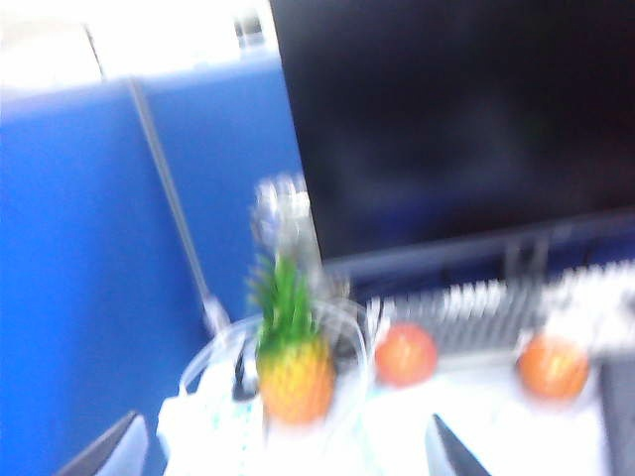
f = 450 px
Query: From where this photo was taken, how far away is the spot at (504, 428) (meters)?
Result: roughly 0.529 m
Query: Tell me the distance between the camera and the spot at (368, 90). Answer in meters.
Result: roughly 0.504 m
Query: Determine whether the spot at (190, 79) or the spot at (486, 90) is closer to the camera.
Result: the spot at (486, 90)
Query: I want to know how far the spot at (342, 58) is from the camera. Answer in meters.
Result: roughly 0.490 m
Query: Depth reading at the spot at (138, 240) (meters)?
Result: roughly 0.597 m
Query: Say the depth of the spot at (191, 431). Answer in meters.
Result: roughly 0.584 m
